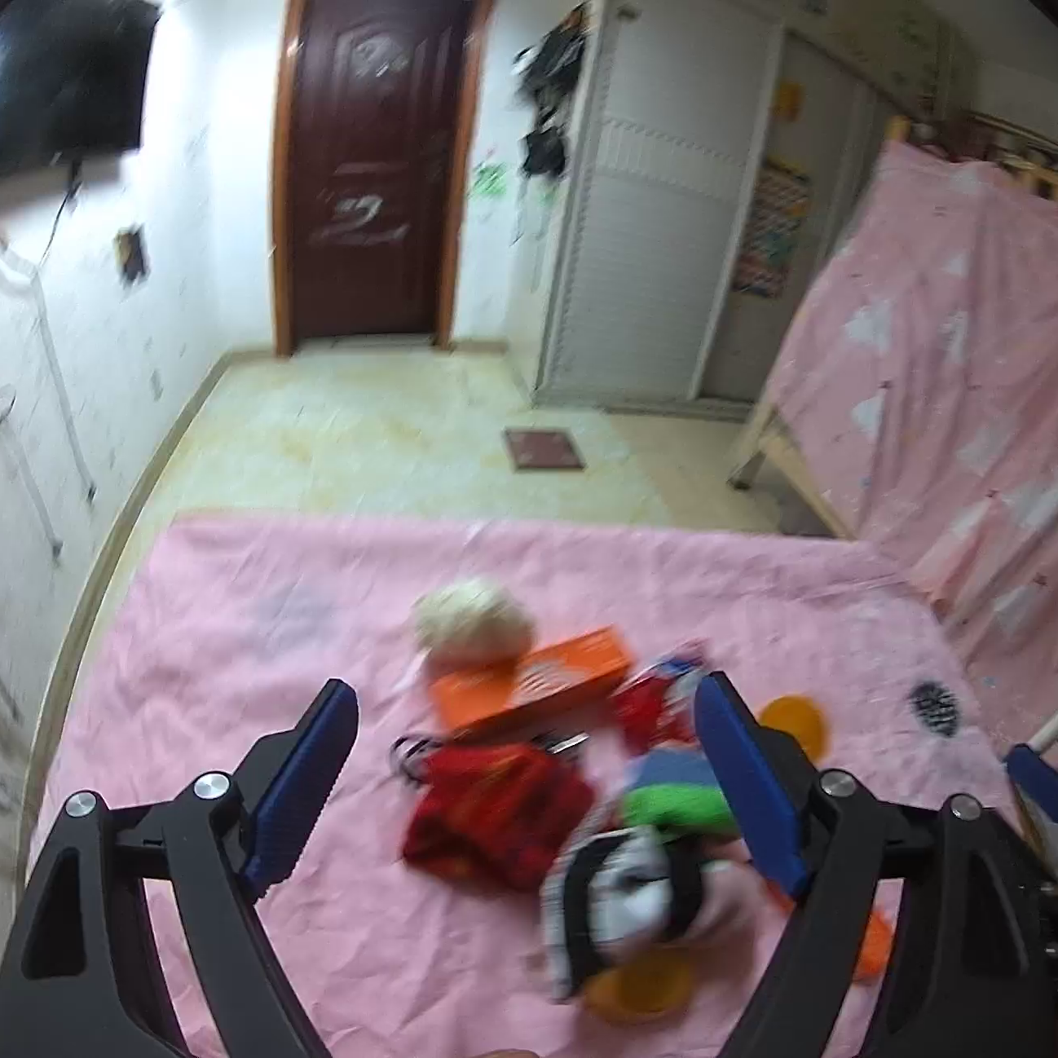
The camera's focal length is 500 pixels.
What width must the gripper clear to close on the orange box? Answer in millimeters. -> Around 30mm
Camera-to-orange box range? Answer in millimeters. -> Around 204mm
Distance of the pink cloth at (x=240, y=614) from the lens? Answer in millimeters. -> Around 237mm
